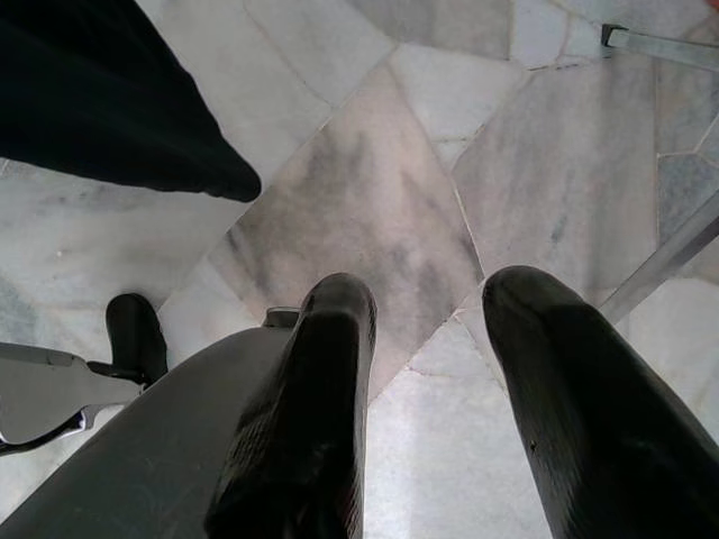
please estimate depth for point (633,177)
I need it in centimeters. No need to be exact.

63 centimeters

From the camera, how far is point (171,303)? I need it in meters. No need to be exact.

0.63 meters

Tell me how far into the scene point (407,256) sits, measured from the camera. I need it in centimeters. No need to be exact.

63 centimeters

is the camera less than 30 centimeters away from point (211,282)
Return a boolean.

false

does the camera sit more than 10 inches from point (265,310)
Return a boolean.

true

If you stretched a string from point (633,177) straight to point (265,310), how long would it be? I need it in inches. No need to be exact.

21 inches

